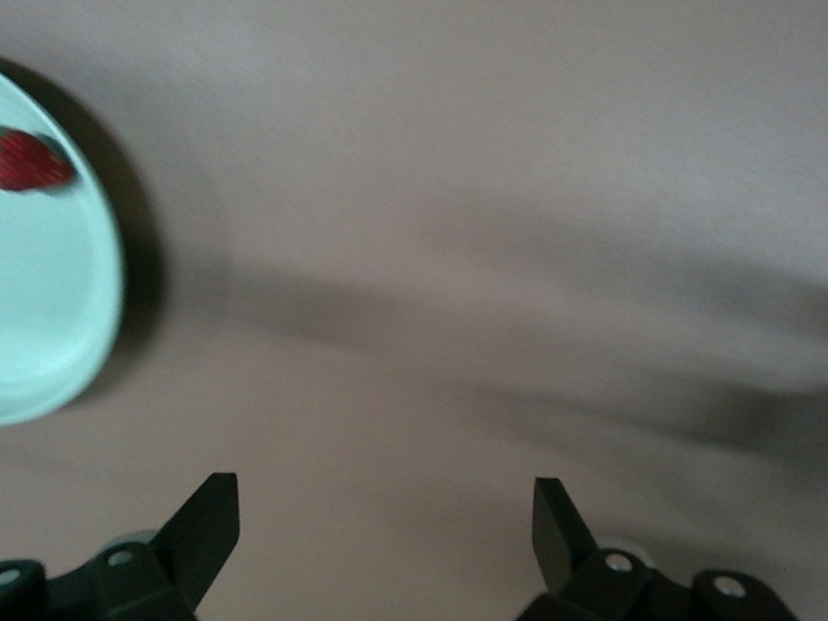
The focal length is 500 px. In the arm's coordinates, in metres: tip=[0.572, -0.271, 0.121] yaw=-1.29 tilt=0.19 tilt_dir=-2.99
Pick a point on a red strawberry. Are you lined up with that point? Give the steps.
Red strawberry: pixel (30, 164)
Spot straight below the gripper: (404, 365)
Gap right in the image ≈ -0.170 m
Gap up in the image ≈ 0.113 m
Image right, in the arm's axes = (cos(yaw), sin(yaw)) = (cos(-1.29), sin(-1.29)) = (0.277, -0.961)
Image up, in the arm's axes = (-sin(yaw), cos(yaw)) = (0.961, 0.277)
Move = gap right · image right + gap up · image up = -0.170 · (0.277, -0.961) + 0.113 · (0.961, 0.277) = (0.062, 0.195) m
New position = tip + move = (0.572, -0.271) + (0.062, 0.195) = (0.634, -0.076) m
Distance to move = √(0.062² + 0.195²) = 0.205 m
Lined up (within 0.02 m)? 0.205 ≥ 0.02, so no
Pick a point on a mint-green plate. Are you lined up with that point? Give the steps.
Mint-green plate: pixel (61, 264)
Spot straight below the gripper: (404, 365)
Gap right in the image ≈ -0.182 m
Gap up in the image ≈ 0.062 m
Image right, in the arm's axes = (cos(yaw), sin(yaw)) = (cos(-1.29), sin(-1.29)) = (0.277, -0.961)
Image up, in the arm's axes = (-sin(yaw), cos(yaw)) = (0.961, 0.277)
Move = gap right · image right + gap up · image up = -0.182 · (0.277, -0.961) + 0.062 · (0.961, 0.277) = (0.009, 0.192) m
New position = tip + move = (0.572, -0.271) + (0.009, 0.192) = (0.581, -0.079) m
Distance to move = √(0.009² + 0.192²) = 0.192 m
Lined up (within 0.02 m)? 0.192 ≥ 0.02, so no
